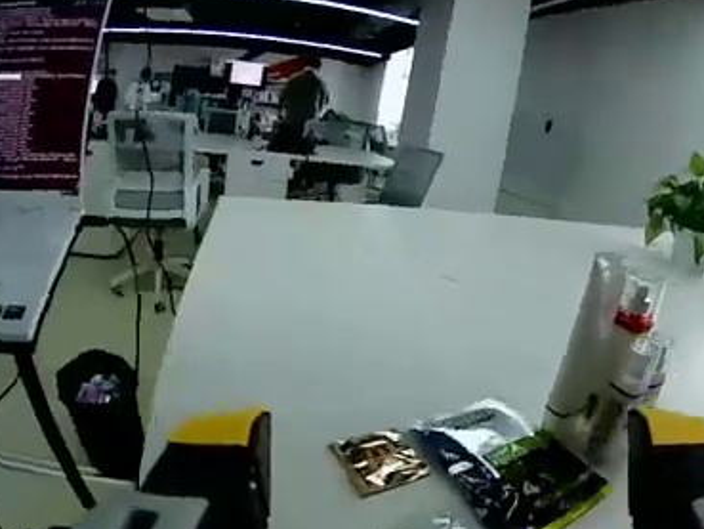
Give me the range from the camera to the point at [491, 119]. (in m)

~3.040 meters

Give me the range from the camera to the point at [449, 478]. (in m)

~0.286 meters

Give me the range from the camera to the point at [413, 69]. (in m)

~3.320 meters

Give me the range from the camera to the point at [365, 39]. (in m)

~5.248 meters

